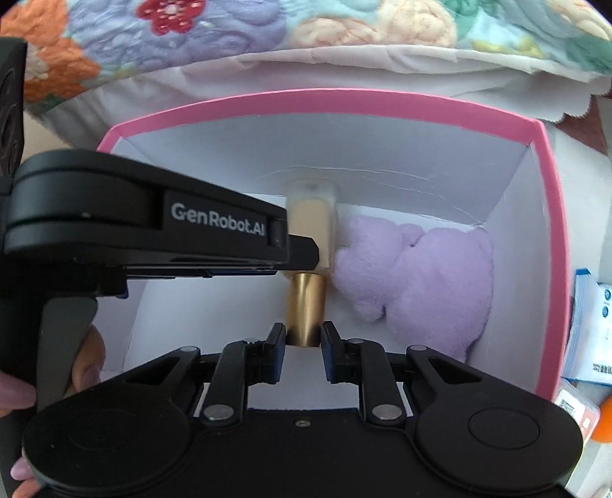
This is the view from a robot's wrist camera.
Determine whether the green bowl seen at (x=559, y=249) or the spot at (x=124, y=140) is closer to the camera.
I can't answer that: there isn't a green bowl in the photo.
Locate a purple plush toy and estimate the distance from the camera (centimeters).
(x=417, y=276), 15 centimeters
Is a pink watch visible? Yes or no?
No.
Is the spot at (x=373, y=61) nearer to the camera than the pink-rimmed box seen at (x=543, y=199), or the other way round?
It's the pink-rimmed box seen at (x=543, y=199).
